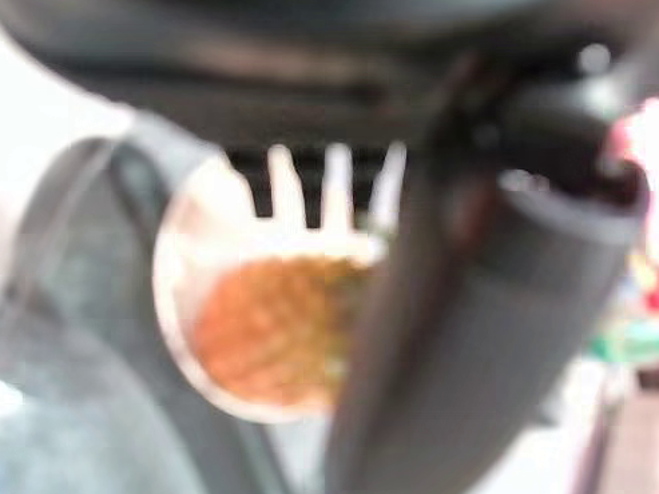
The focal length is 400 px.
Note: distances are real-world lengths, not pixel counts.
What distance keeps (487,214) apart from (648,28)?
0.078 feet

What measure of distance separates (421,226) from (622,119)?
0.092ft

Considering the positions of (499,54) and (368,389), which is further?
(368,389)

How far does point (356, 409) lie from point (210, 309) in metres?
0.133

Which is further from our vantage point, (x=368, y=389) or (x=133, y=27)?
(x=368, y=389)

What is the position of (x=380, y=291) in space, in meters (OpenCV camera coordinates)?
(0.010, 0.008, 0.075)

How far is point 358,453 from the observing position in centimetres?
8.9

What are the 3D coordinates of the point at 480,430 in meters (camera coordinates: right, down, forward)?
(0.029, 0.035, 0.075)

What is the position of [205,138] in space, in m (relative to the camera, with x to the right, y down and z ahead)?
(-0.021, -0.019, 0.072)

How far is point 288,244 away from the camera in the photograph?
194mm

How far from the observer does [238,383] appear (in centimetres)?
18.1

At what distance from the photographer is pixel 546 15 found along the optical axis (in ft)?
0.136

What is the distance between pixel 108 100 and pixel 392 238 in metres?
0.049

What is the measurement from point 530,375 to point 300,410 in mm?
132

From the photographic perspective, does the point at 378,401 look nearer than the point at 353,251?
Yes

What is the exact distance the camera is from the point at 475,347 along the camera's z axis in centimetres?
6.2

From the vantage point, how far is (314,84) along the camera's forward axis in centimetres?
5.4

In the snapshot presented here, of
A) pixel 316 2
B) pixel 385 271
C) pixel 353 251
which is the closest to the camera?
pixel 316 2

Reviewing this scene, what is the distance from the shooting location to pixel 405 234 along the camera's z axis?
2.69 inches

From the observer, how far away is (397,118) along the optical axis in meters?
0.059

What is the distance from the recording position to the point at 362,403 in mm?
85

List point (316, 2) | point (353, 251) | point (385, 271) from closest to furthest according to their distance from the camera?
1. point (316, 2)
2. point (385, 271)
3. point (353, 251)

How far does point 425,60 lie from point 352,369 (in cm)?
6.2
